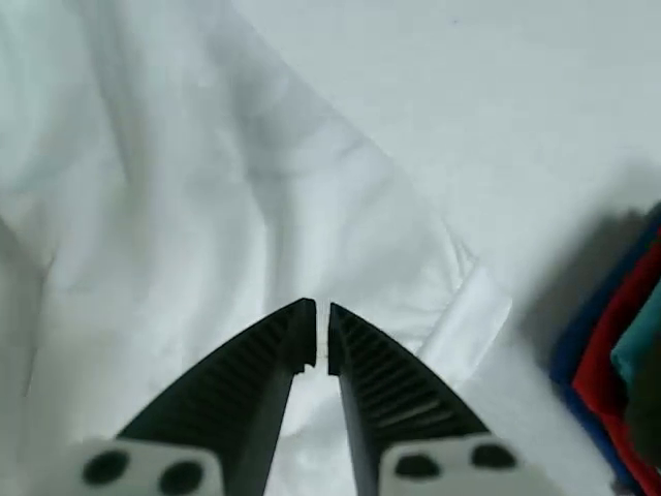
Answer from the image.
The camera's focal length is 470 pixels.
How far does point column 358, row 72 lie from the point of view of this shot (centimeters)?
roughly 24.8 cm
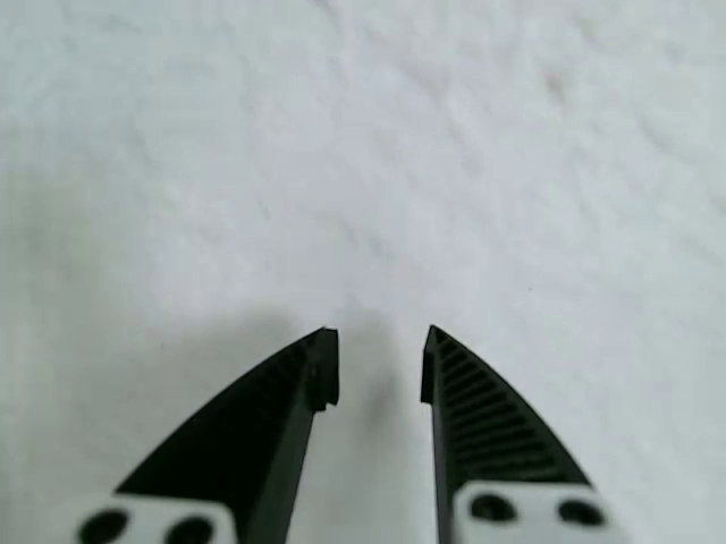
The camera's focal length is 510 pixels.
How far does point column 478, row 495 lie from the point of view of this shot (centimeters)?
roughly 7.7 cm
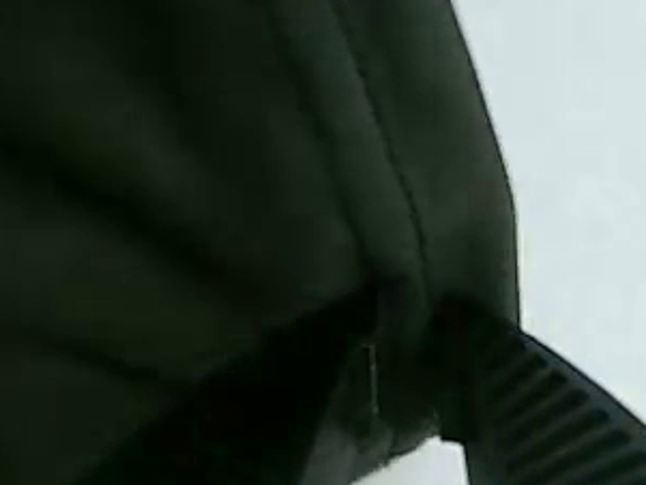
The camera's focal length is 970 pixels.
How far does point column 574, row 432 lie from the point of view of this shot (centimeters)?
roughly 10.6 cm
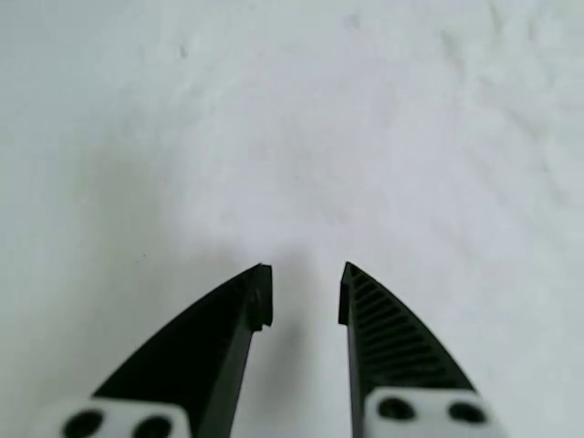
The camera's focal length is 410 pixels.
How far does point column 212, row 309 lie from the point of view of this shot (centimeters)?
roughly 10.9 cm
